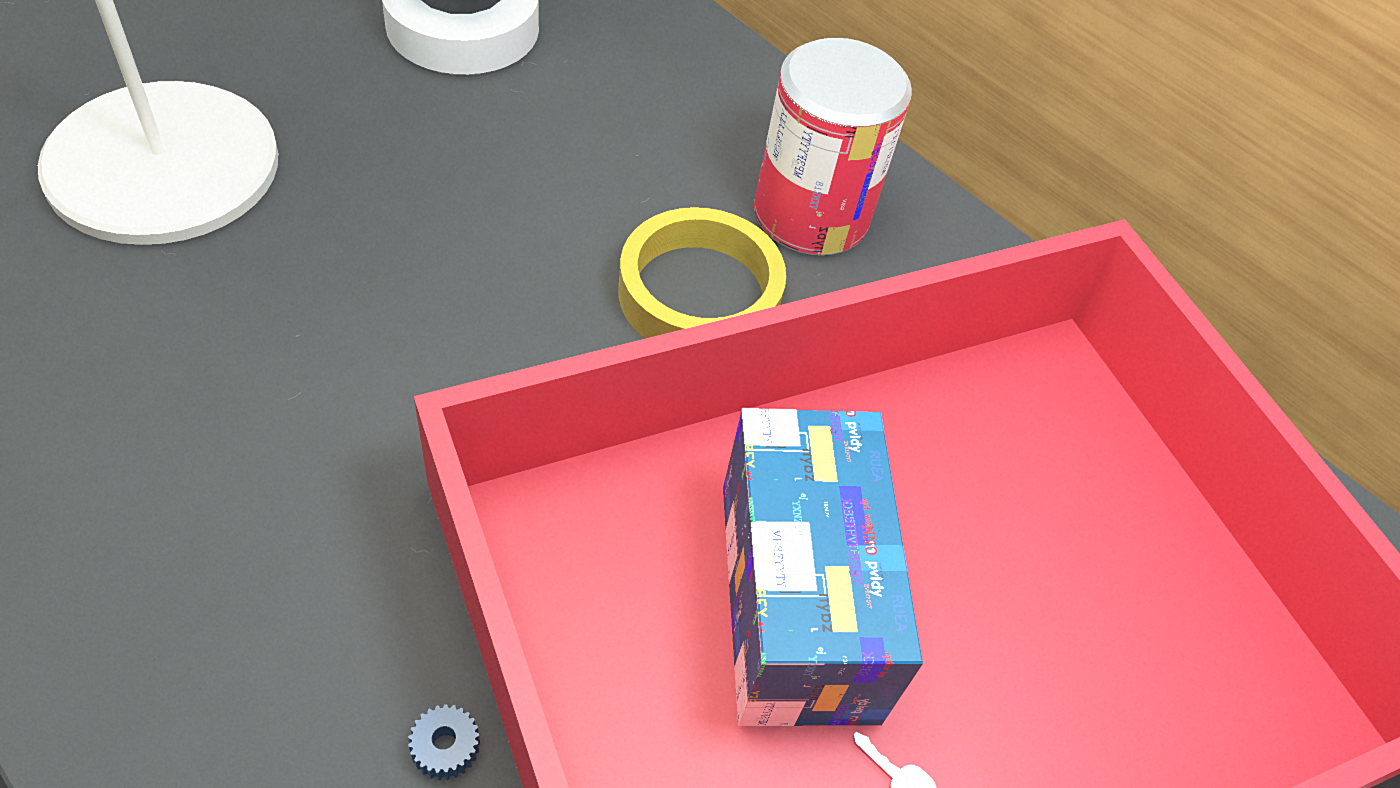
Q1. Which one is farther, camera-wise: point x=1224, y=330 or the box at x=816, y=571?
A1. point x=1224, y=330

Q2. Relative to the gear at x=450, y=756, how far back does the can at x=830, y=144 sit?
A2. 13.8 centimetres

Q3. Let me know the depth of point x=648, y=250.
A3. 66.9 centimetres

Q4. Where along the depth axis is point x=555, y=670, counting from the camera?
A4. 52.1 centimetres

